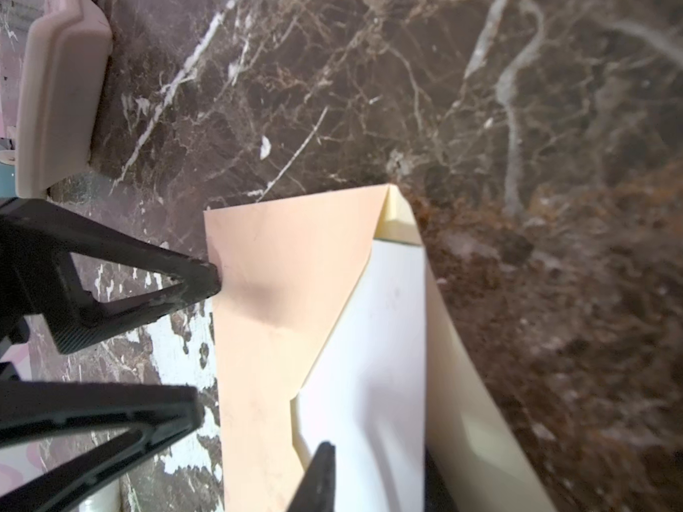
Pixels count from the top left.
What depth does the camera see the surface at (634,488) at? Give it in millimetres.
around 68 mm
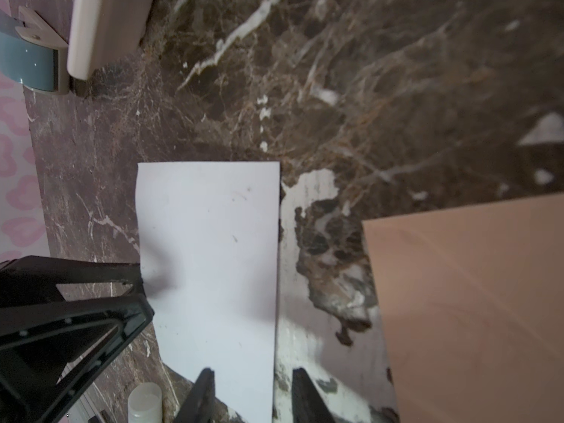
What depth does the camera see the surface at (487,133) at? Give it in millimetres.
around 69 mm
